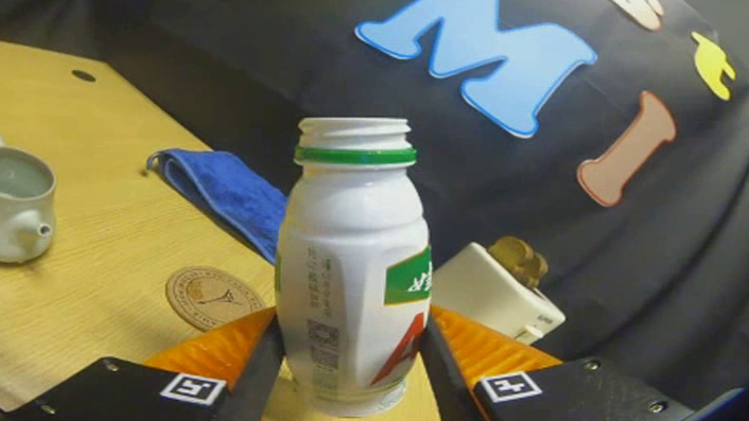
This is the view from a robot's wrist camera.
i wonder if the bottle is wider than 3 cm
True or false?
True.
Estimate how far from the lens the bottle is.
10.1 cm.
